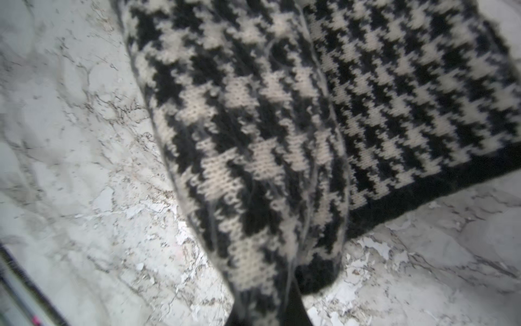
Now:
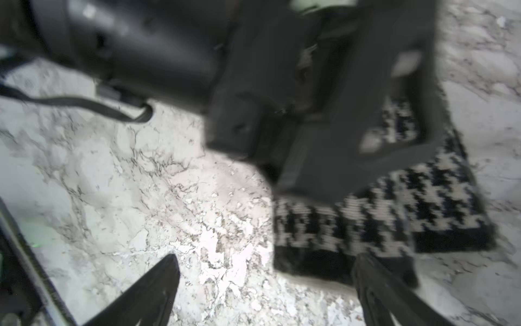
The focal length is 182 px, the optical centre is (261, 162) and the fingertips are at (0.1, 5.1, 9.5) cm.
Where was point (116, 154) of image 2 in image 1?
[65, 100]
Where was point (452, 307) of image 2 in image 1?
[458, 257]
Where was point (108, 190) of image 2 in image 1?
[61, 144]
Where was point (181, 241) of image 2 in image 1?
[153, 199]
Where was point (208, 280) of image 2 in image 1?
[186, 240]
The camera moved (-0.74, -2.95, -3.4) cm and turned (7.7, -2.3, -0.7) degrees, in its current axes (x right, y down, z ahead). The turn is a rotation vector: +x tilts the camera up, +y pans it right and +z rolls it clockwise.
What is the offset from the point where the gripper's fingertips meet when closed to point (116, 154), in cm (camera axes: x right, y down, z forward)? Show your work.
In image 1: (65, 100)
Lens distortion: small
With the camera's turn undone = (65, 100) rotated by (-7.7, 2.3, 0.7) degrees = (87, 126)
Disparity in x = 87 − 116 = -29 px
Pixels from centre = 87 − 261 = -174 px
Depth = (focal length × move right − pixels from centre × move ahead) ÷ disparity = (182 × (-0.74) − (-174) × (-3.4)) ÷ (-29) = (-134.68 − 591.6) ÷ (-29) = -726.28 ÷ (-29) = 25.0 cm
Right of the camera ≈ -20.0 cm
Down from the camera ≈ -0.9 cm
Offset = (right, down, depth) − fingertips = (-20.0, -0.9, 25.0) − (0.1, 5.1, 9.5) = (-20.1, -6.0, 15.5) cm
Is that point where the fingertips would close? no
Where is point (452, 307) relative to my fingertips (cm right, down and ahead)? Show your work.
In image 1: (458, 257)
Lens distortion: small
With the camera's turn undone = (458, 257) rotated by (-7.7, 2.3, 0.7) degrees = (492, 299)
Disparity in x = 492 − 452 = 40 px
Pixels from centre = 492 − 261 = 231 px
Depth = (focal length × move right − pixels from centre × move ahead) ÷ disparity = (182 × (-0.74) − 231 × (-3.4)) ÷ 40 = (-134.68 − (-785.4)) ÷ 40 = 650.72 ÷ 40 = 16.3 cm
Right of the camera ≈ 17.1 cm
Down from the camera ≈ 12.3 cm
Offset = (right, down, depth) − fingertips = (17.1, 12.3, 16.3) − (0.1, 5.1, 9.5) = (17.0, 7.2, 6.8) cm
Is that point where the fingertips would close? no
